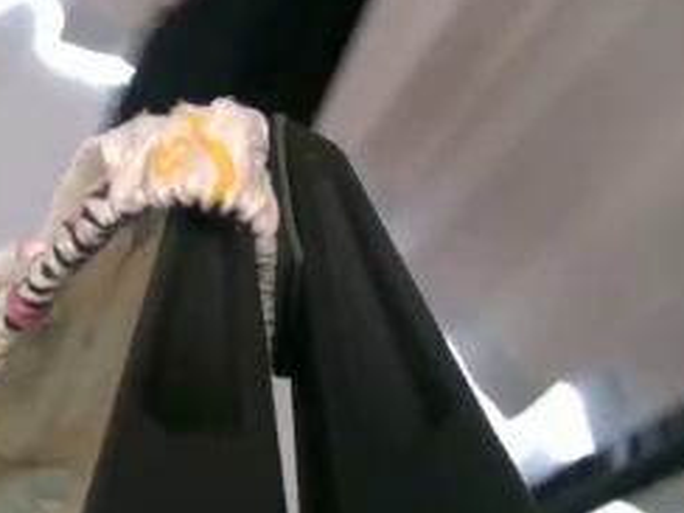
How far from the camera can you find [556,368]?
1223 millimetres

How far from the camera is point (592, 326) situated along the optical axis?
45.56 inches

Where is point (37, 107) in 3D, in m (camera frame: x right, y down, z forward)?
(-0.403, -0.196, 1.146)

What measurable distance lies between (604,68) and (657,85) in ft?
0.164

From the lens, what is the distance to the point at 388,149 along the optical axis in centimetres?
108.7

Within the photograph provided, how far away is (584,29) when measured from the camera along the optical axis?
2.962 feet

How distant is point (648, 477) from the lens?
62.3 centimetres

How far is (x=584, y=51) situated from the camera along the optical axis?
0.918 meters

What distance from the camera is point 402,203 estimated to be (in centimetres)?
114.1

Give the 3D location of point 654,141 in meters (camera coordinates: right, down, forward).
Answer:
(0.303, -0.116, 0.954)

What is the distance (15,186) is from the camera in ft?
3.552

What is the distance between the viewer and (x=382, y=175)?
3.666 feet

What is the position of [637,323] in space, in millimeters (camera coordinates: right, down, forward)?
(334, 75, 1132)
